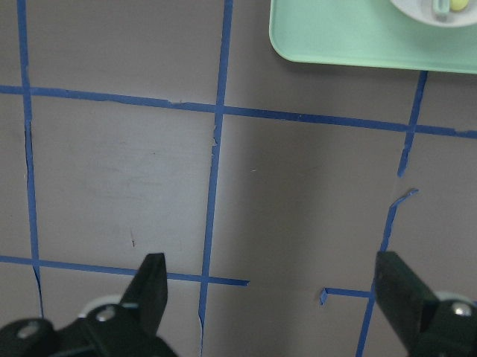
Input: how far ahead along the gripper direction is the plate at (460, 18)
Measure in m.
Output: 0.276 m
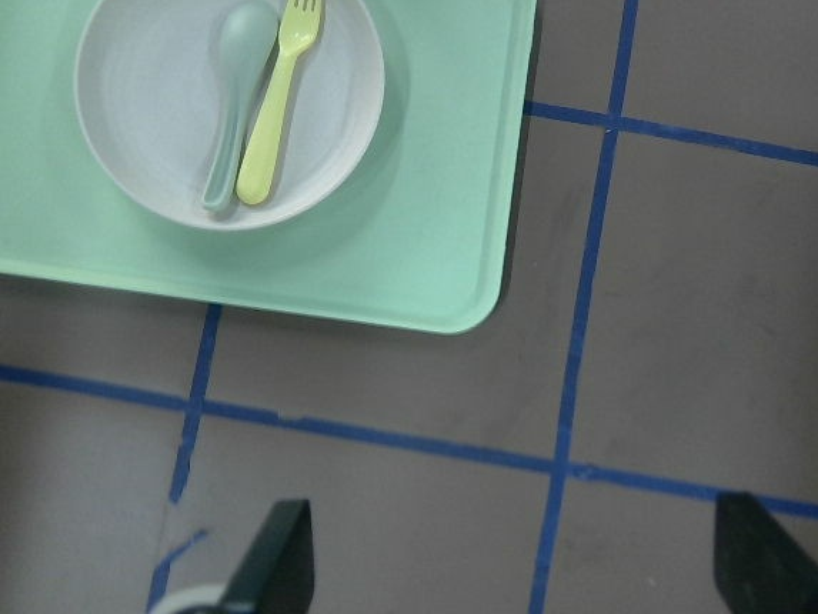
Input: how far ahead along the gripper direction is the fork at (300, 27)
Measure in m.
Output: 0.306 m
